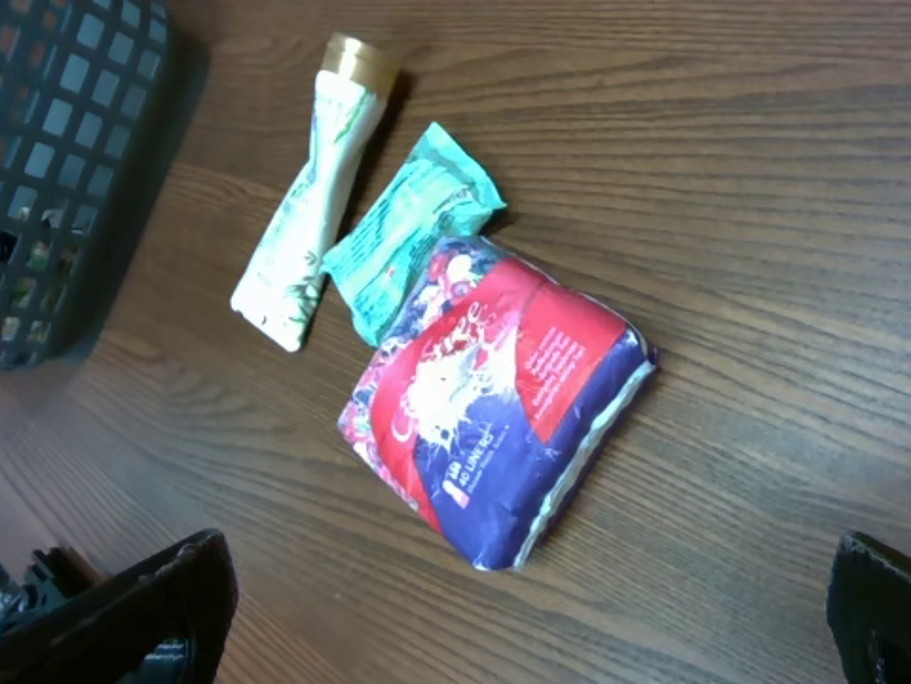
If you read the photo like a line of Hebrew text, does the tube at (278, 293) come after or before the middle?
A: before
B: after
B: after
If the camera faces along -z, as in OpenGL, which would have the smaller z coordinate, the tube or the purple package?
A: the purple package
B: the tube
B: the tube
If the tube and the purple package swapped places, would the tube end up closer to the camera than it is now?
A: yes
B: no
A: yes
Scanning the image right to left, which of the purple package or the tube would the arm reach last?
A: the purple package
B: the tube
B: the tube
If only the right half of the picture were blacked out, would the basket at (50, 67) be mostly blacked out too?
A: no
B: yes
A: no
